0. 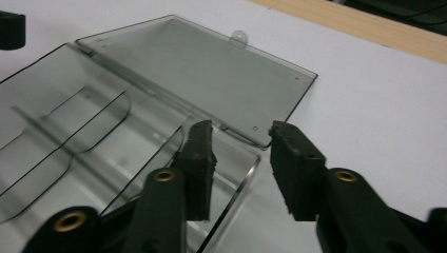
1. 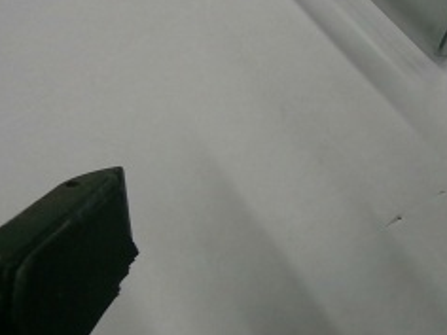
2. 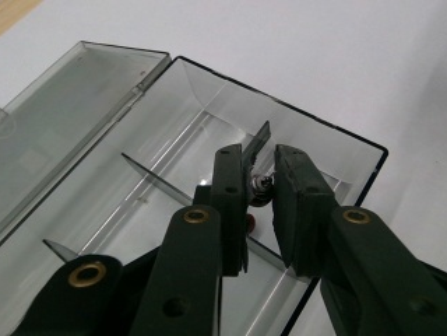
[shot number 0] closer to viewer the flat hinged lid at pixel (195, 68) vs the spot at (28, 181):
the spot at (28, 181)
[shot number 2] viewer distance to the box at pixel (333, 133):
14.1 cm
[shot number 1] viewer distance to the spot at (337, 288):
13.1 cm
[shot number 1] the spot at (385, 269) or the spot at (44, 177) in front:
the spot at (385, 269)
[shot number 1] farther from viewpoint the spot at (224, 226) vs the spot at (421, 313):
the spot at (224, 226)
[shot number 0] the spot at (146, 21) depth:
27.6 cm
